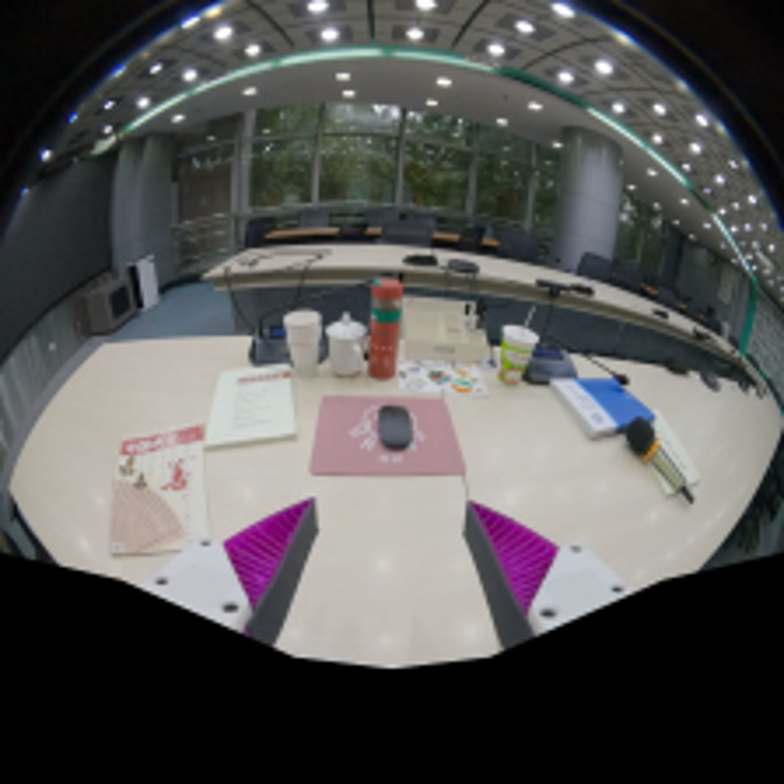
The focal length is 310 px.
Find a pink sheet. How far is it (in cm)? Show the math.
Pixel: (348, 432)
Endpoints: (316, 435), (453, 435)
Size in the image = 453 − 316 = 137 px
True size ≈ 25.3 cm
Depth = focal length × true size ÷ size in the image = 310 × 25.3 ÷ 137 = 57.2 cm
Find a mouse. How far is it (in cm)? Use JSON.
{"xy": [397, 432], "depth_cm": 54.7}
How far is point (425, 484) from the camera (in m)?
0.470
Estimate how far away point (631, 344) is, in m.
2.810
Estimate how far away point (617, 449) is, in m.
0.546
